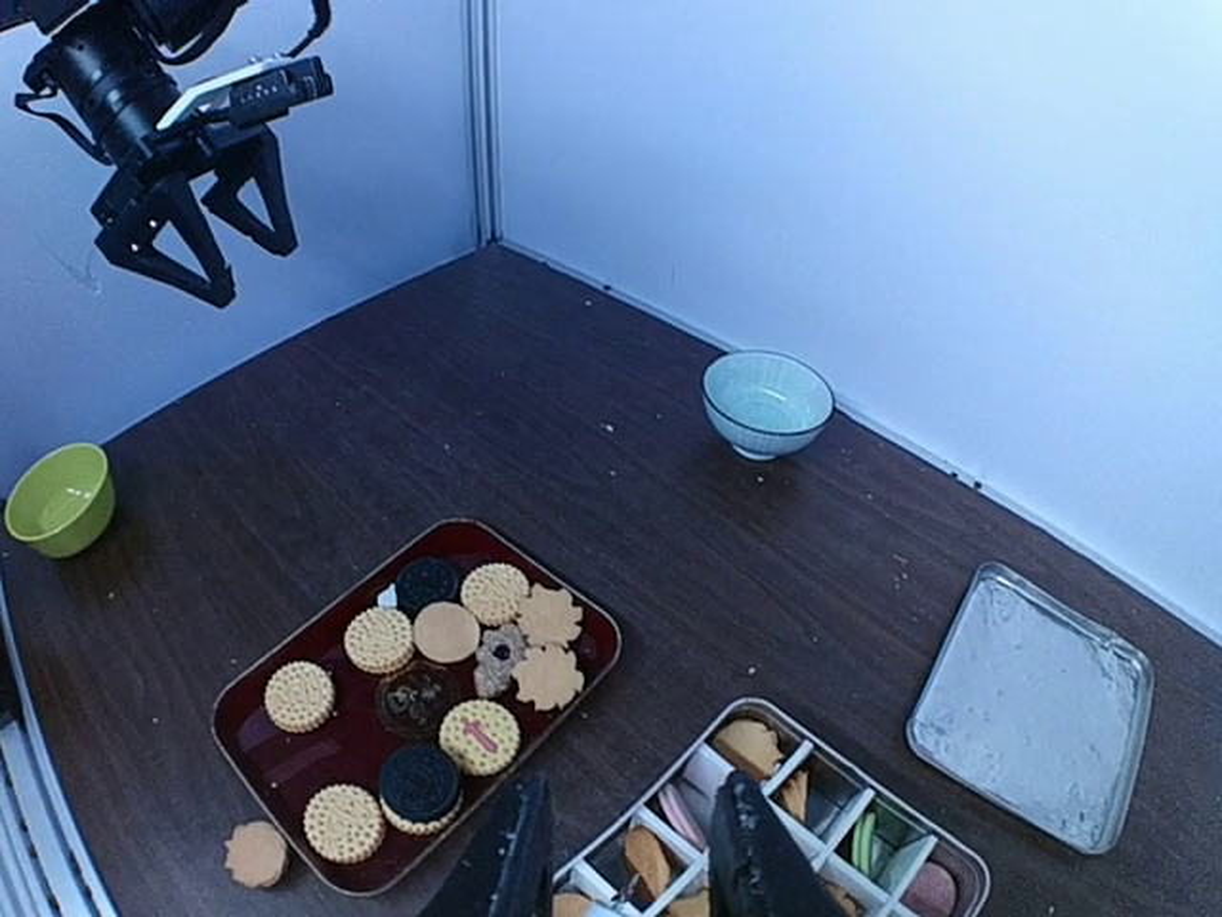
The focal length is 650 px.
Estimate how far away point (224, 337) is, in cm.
64.0
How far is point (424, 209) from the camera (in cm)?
77.6
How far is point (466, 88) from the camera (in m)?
0.72
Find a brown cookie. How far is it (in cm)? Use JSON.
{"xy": [548, 679], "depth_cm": 37.5}
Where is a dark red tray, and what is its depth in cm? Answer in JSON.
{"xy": [287, 768], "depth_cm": 32.6}
